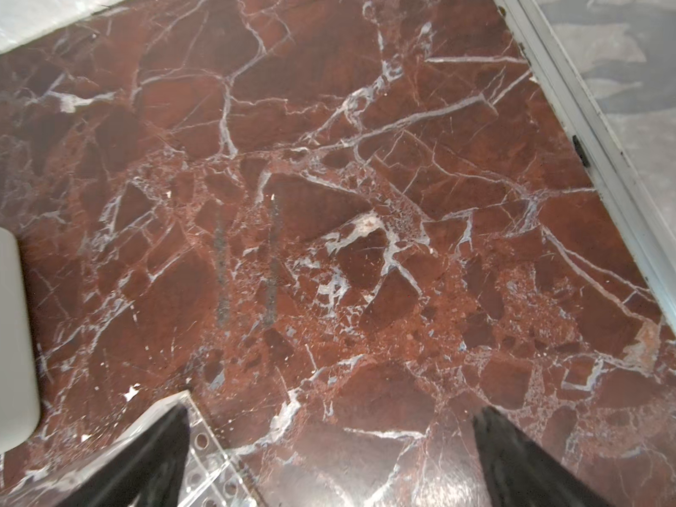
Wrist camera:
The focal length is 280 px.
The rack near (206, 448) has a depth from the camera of 22 cm.
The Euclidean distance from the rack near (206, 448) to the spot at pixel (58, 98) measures 37 cm.
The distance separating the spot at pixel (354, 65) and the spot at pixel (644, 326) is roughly 30 cm.
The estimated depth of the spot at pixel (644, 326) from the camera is 21 cm.
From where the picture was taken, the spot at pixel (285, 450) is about 21 cm away.
